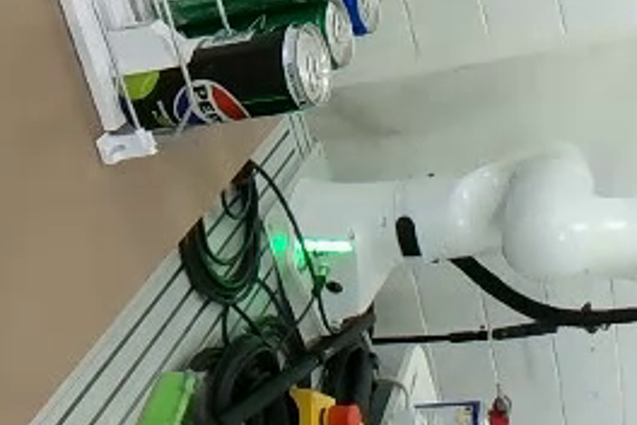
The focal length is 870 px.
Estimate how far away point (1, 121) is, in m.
0.484
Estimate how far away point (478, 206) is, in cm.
105.0
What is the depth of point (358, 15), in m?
0.661
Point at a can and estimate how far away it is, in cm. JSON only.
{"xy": [247, 76], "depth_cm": 53.3}
